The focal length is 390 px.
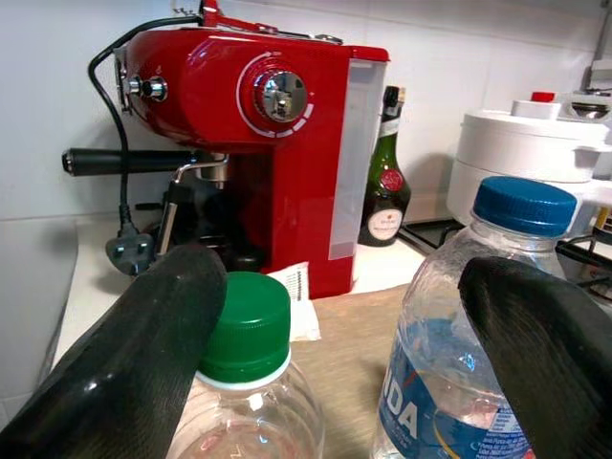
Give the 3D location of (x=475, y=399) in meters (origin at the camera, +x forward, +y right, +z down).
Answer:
(0.135, 0.058, 0.058)

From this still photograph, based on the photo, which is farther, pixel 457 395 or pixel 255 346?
pixel 457 395

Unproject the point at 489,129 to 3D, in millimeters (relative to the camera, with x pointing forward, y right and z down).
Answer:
(539, 249, -143)

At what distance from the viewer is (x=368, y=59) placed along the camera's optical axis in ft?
1.235

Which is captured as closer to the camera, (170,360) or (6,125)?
(170,360)

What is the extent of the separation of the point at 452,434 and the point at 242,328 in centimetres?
9.8

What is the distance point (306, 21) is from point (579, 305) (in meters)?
0.586

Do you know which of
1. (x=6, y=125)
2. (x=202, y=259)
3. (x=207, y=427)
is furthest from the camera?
(x=6, y=125)

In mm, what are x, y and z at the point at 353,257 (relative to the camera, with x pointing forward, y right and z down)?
(467, 51, 31)

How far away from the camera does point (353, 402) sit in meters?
0.314

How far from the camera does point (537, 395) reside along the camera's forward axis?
7.0 centimetres

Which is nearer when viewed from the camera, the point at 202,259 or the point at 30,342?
the point at 202,259

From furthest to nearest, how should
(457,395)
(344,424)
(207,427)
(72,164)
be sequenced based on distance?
(72,164), (344,424), (457,395), (207,427)

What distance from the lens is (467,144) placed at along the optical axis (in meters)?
0.578

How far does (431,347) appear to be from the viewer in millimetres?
143

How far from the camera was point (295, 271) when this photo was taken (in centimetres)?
42.9

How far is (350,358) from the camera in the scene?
364 mm

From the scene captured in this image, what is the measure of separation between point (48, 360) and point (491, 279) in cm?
69.1

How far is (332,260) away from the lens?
1.477ft

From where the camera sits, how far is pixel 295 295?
0.436m

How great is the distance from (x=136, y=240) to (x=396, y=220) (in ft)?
1.220

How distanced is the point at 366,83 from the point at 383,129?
0.194 metres

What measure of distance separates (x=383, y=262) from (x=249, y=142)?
29.4 cm
